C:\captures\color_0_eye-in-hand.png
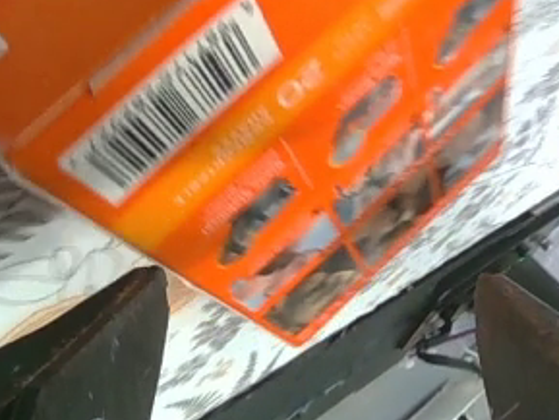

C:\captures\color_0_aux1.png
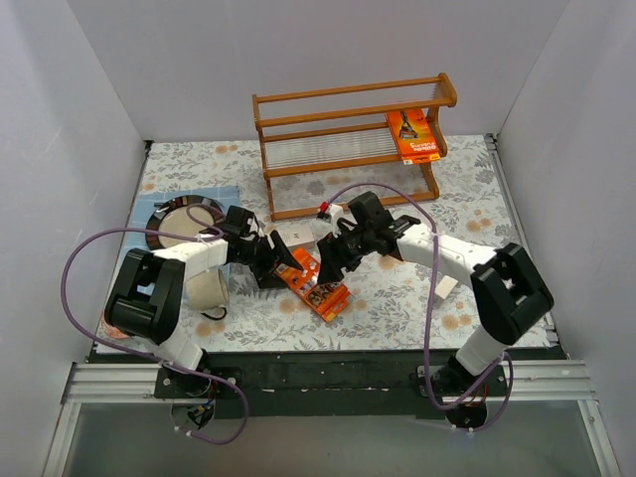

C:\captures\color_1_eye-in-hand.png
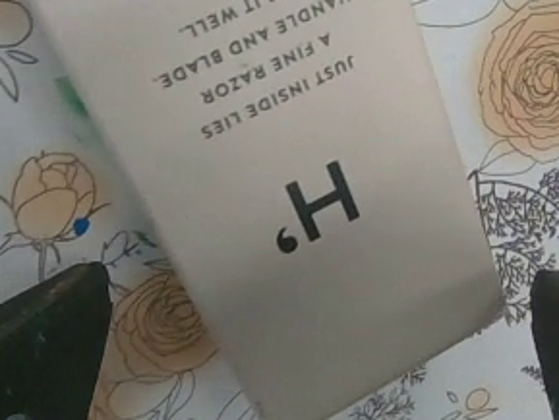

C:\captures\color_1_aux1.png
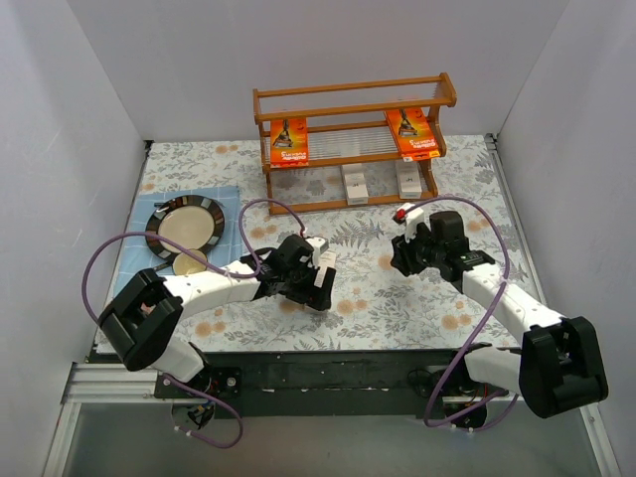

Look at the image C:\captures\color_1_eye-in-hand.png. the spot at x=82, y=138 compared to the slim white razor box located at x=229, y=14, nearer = the slim white razor box located at x=229, y=14
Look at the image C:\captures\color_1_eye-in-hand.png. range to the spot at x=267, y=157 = 13 centimetres
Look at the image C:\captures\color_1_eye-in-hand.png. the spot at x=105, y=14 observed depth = 11 centimetres
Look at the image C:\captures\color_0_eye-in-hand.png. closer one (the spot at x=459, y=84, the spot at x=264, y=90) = the spot at x=264, y=90
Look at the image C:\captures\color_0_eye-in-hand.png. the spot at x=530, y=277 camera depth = 56 centimetres
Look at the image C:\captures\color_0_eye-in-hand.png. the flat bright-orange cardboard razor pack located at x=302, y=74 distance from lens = 13 centimetres
